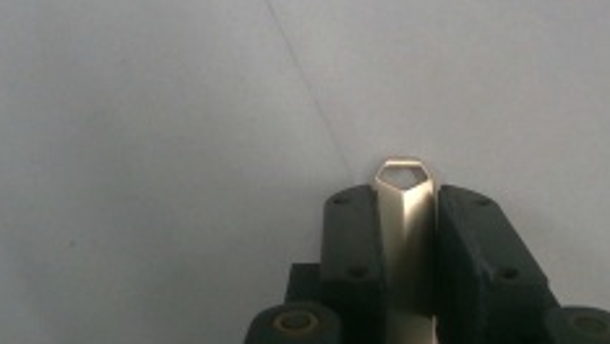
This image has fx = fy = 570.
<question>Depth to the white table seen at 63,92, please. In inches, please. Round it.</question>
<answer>5 inches, roughly.</answer>
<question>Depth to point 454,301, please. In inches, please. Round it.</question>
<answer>3 inches, roughly.</answer>
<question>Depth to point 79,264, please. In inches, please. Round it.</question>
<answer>5 inches, roughly.</answer>
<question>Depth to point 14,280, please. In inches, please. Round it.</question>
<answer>5 inches, roughly.</answer>
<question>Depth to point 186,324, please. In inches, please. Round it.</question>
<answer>4 inches, roughly.</answer>
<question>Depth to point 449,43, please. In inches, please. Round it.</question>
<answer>4 inches, roughly.</answer>
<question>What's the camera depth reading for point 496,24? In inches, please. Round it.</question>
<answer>It's about 4 inches away.</answer>
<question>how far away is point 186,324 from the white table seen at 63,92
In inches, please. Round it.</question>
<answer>It comes to 2 inches.</answer>
